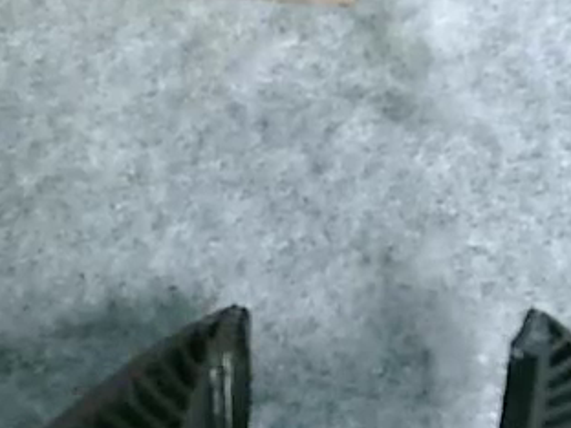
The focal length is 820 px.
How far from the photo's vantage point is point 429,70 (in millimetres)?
156

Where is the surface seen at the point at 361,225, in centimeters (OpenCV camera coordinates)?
(1.3, 0.2, 14.6)

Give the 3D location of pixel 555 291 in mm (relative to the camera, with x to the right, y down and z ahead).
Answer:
(47, 13, 142)

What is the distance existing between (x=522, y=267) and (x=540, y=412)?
0.04m

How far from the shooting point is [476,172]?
0.489ft

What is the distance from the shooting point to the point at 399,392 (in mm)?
137

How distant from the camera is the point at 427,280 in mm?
143

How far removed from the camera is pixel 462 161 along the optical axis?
150 mm

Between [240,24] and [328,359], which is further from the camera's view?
[240,24]

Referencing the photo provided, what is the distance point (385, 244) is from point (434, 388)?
0.084 feet

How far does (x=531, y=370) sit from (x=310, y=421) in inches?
1.53

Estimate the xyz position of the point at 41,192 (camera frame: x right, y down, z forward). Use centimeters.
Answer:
(-4.4, -0.4, 14.9)

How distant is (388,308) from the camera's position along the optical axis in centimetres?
14.1

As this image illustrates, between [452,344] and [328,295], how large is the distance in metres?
0.02

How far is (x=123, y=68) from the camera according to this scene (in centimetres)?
15.7

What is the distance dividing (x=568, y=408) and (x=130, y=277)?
75 mm

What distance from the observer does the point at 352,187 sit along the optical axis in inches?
5.84

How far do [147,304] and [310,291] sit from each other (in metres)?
0.03

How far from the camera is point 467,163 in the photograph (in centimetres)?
15.0
